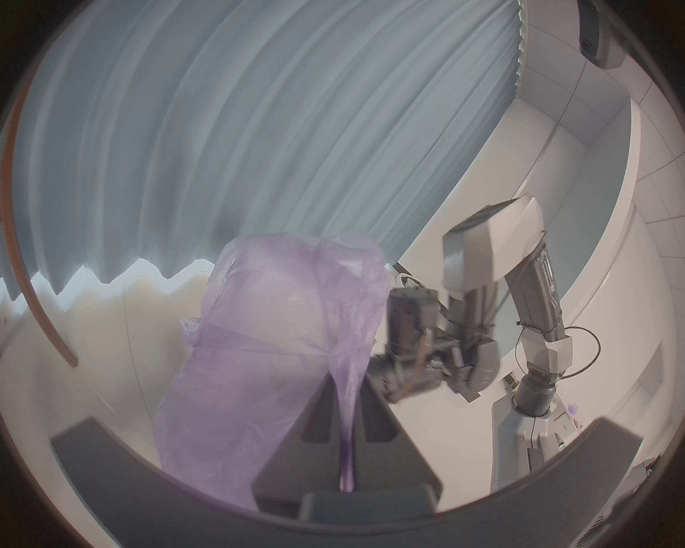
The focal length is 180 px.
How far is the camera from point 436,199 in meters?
1.544

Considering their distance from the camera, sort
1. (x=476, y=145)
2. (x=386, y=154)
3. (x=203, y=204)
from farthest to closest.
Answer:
1. (x=476, y=145)
2. (x=386, y=154)
3. (x=203, y=204)

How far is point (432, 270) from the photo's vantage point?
6.194ft

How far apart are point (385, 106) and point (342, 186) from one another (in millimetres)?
381

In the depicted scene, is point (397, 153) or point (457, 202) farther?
point (457, 202)

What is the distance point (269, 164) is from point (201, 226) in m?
0.297

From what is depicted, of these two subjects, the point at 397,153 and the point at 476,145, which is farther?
the point at 476,145

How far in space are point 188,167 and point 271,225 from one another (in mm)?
404

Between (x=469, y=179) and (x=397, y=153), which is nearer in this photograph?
(x=397, y=153)

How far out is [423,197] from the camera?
4.429 ft

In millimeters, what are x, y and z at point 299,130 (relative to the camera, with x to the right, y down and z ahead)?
(-122, -409, 438)

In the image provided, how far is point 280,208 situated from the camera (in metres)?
0.676

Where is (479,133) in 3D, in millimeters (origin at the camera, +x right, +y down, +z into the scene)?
(1199, -1239, 1136)

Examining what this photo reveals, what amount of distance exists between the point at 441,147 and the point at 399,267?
1316mm

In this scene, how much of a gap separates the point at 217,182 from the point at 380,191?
0.799 meters

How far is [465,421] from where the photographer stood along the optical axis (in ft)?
2.324

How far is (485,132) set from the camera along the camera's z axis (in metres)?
1.210

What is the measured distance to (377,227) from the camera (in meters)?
1.212

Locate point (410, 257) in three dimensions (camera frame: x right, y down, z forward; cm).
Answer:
(76.2, -19.5, 201.0)

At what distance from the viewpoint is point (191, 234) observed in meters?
0.474

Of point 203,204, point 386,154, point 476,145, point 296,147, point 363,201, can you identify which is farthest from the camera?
point 476,145

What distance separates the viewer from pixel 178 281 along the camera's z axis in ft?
1.653

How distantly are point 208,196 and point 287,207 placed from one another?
0.292m
